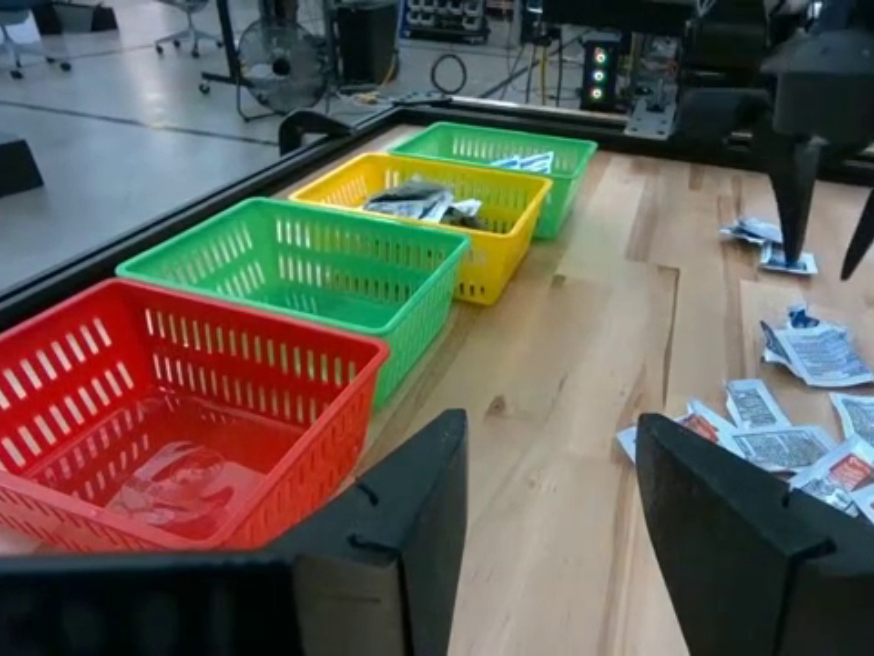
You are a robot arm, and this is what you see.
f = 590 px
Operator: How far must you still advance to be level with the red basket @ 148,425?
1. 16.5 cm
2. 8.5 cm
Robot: 1
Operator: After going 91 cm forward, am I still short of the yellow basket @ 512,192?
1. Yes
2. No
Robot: 2
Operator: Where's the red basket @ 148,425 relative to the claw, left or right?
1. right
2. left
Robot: 2
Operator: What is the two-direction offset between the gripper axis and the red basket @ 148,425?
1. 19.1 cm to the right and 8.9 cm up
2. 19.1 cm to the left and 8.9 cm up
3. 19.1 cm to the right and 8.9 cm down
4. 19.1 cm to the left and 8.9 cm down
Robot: 4
